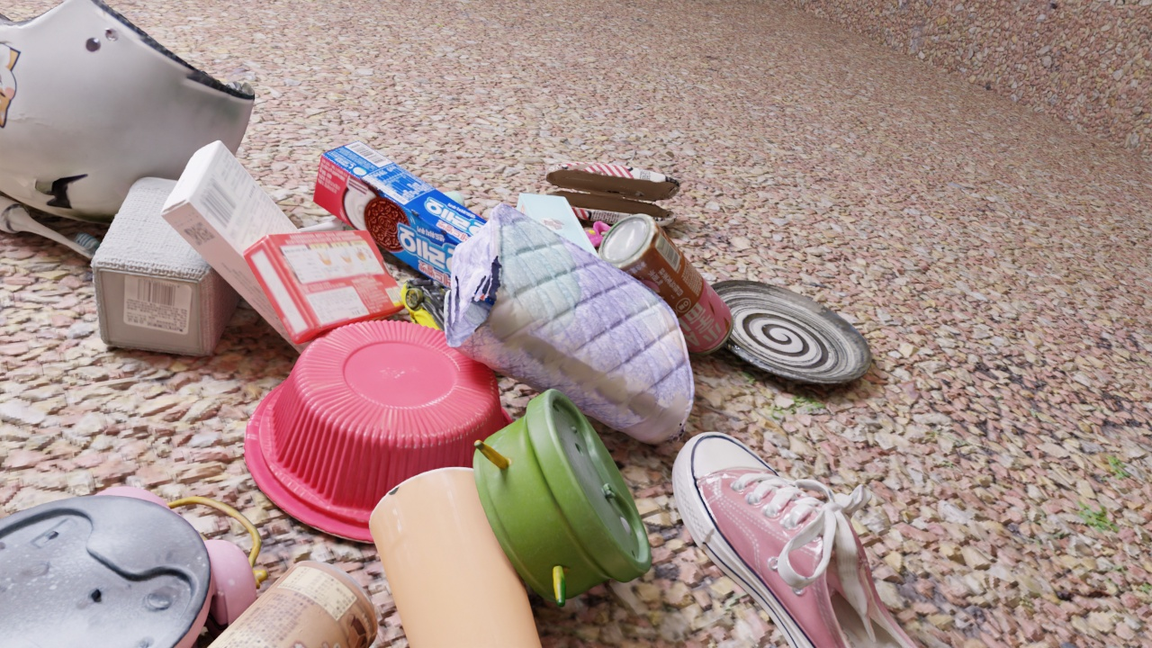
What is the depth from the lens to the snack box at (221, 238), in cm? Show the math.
Edges: (162, 205), (305, 347)
Actual span across the line of sight ≈ 15.0 cm
Apparent span = sqrt((305 - 162)^2 + (347 - 205)^2) = 202 px
Focal length ≈ 830 px
Distance from the camera = focal length * actual span / apparent span = 830 * 15.0 / 202 = 61.6 cm
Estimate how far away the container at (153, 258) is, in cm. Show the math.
Edges: (164, 178), (164, 352)
Actual span across the line of sight ≈ 13.2 cm
Apparent span = 352 - 178 = 174 px
Distance from the camera = focal length * actual span / apparent span = 830 * 13.2 / 174 = 63.0 cm
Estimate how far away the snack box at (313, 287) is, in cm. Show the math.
Edges: (264, 293), (381, 255)
Actual span across the line of sight ≈ 9.4 cm
Apparent span = sqrt((381 - 264)^2 + (293 - 255)^2) = 123 px
Distance from the camera = focal length * actual span / apparent span = 830 * 9.4 / 123 = 63.4 cm
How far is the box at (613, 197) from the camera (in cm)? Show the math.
Edges: (545, 174), (679, 191)
Actual span across the line of sight ≈ 15.9 cm
Apparent span = sqrt((679 - 545)^2 + (191 - 174)^2) = 135 px
Distance from the camera = focal length * actual span / apparent span = 830 * 15.9 / 135 = 97.8 cm
